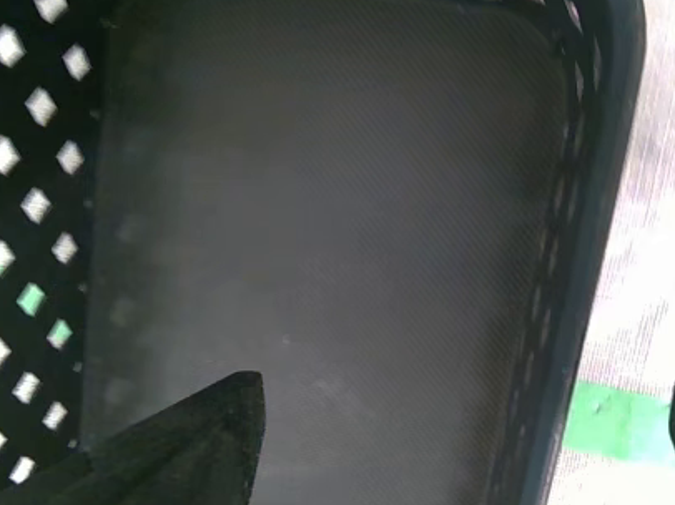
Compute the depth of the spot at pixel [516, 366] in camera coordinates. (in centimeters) About 15.9 cm.
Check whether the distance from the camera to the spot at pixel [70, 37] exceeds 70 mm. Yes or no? yes
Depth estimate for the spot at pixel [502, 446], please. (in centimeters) Around 16.2 cm.
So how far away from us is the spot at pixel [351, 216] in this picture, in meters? Estimated at 0.168 m.
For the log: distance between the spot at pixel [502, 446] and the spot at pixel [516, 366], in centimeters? 2.2 cm
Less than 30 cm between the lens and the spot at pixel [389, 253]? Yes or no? yes
